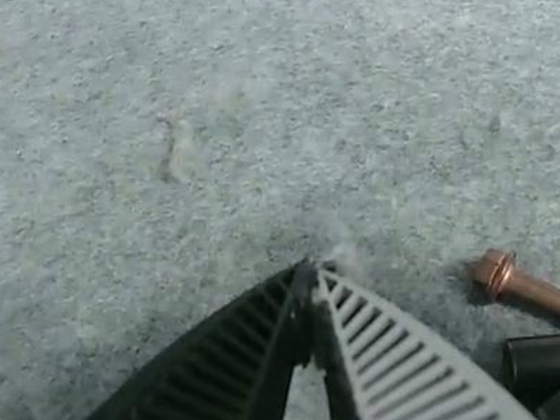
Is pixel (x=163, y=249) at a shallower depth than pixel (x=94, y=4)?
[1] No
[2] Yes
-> [2]
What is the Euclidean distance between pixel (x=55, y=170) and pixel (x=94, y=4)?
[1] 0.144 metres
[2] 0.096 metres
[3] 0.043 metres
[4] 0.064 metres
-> [1]
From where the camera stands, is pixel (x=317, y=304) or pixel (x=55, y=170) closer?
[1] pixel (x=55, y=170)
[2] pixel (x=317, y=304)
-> [2]
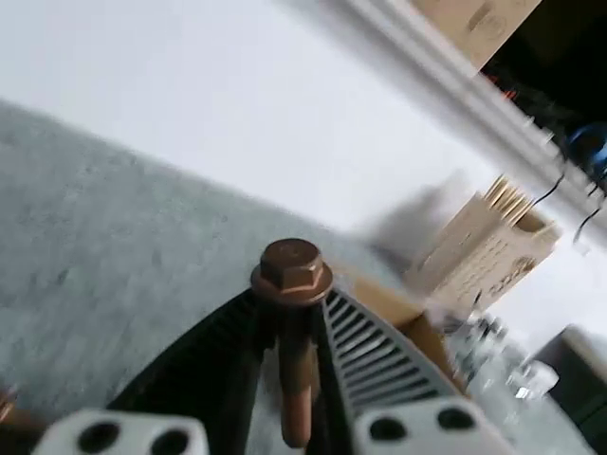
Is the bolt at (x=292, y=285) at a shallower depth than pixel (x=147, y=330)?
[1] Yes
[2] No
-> [1]
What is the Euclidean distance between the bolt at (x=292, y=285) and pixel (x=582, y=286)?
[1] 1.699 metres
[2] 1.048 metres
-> [2]
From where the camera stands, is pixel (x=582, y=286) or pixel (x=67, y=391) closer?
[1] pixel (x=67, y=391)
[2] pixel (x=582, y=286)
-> [1]
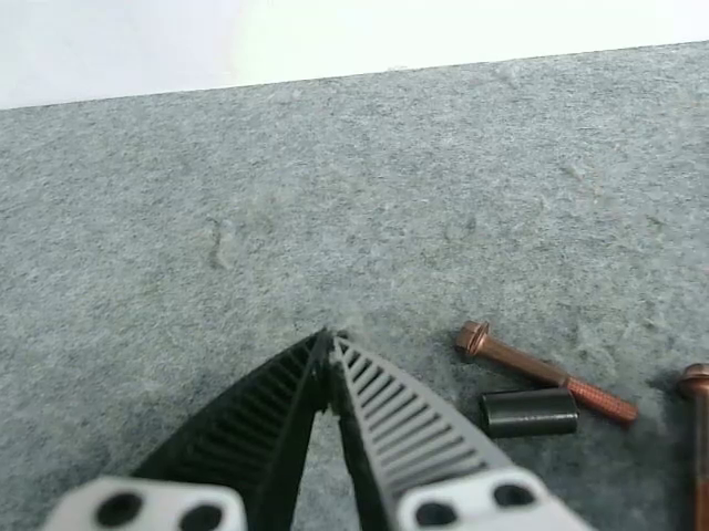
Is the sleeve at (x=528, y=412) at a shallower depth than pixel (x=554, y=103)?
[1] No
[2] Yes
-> [2]
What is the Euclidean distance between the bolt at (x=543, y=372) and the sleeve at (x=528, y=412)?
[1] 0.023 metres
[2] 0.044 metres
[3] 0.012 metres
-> [1]
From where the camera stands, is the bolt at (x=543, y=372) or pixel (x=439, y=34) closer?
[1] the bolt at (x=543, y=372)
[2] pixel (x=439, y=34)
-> [1]
